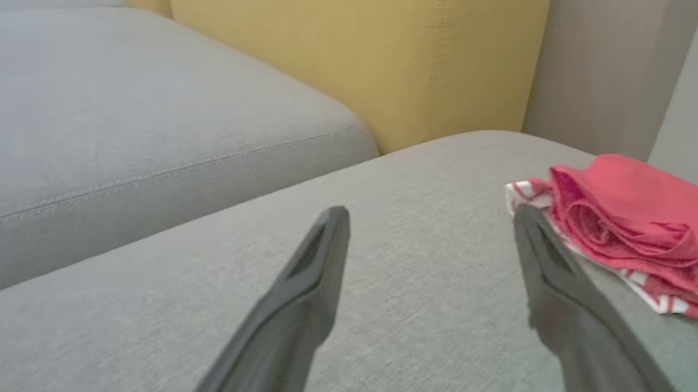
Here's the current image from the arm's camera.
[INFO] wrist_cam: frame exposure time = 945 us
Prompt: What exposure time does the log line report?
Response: The log line reports an exposure time of 945 us.

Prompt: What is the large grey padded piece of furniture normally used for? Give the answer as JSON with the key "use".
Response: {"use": "sitting"}

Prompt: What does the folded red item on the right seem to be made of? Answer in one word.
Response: Fabric

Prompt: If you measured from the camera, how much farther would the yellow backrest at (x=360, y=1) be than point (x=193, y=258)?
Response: It's 35.7 cm farther away.

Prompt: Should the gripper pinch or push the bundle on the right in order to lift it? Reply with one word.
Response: Pinch

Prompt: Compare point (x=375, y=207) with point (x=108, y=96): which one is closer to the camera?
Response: That would be point (x=375, y=207).

